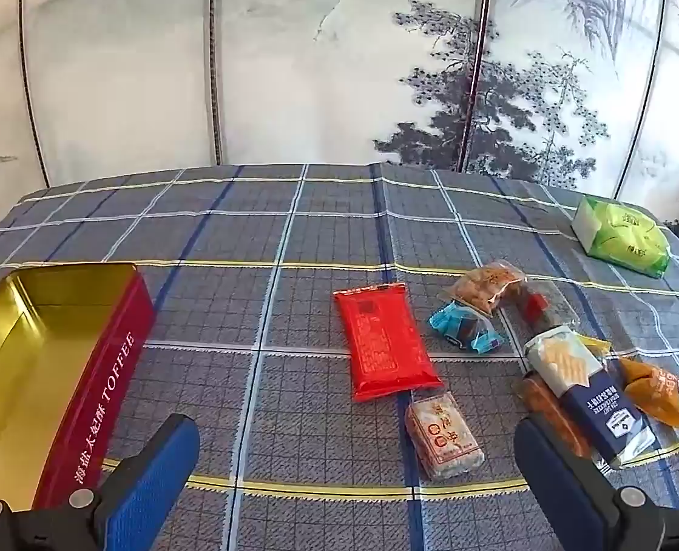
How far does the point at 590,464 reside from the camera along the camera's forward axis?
6.6 cm

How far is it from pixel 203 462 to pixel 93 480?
0.08m

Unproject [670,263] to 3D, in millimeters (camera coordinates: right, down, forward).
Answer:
(530, -35, 425)

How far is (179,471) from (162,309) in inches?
9.94

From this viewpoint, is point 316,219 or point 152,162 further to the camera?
point 152,162

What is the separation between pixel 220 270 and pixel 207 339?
3.63 inches

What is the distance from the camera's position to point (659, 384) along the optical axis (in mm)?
205

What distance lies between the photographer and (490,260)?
1.262ft

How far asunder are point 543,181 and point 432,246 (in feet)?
1.82

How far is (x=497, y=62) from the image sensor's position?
0.59m

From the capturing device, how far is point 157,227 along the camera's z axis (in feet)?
1.40

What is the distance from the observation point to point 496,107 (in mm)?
651

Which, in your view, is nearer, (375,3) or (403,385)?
(403,385)

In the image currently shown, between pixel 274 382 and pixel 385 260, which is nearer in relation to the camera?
pixel 274 382

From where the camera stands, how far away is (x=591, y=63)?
1.894ft

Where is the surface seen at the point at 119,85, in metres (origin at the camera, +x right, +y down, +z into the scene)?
(-0.460, -0.409, 0.611)

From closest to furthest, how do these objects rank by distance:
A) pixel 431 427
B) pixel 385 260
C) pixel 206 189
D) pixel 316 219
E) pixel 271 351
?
pixel 431 427, pixel 271 351, pixel 385 260, pixel 316 219, pixel 206 189

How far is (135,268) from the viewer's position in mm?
270

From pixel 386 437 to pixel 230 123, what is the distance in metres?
0.67

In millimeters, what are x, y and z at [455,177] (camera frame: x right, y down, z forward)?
(188, -164, 580)

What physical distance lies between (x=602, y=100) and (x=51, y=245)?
3.526ft

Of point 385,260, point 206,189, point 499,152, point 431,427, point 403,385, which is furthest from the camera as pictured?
point 499,152

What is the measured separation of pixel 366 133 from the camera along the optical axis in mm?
700
